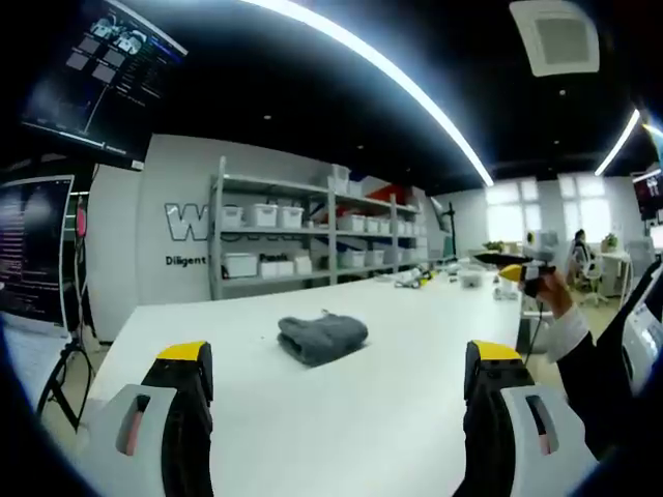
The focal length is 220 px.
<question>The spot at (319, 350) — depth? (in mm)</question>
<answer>about 463 mm</answer>
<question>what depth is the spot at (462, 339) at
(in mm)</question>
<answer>about 498 mm</answer>
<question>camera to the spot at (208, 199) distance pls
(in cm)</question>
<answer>about 241.1 cm</answer>
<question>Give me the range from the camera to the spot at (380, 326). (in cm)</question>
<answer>about 68.8 cm</answer>
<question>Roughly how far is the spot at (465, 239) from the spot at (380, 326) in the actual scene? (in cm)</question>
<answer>about 565.0 cm</answer>
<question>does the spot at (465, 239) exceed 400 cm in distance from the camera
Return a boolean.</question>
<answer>true</answer>
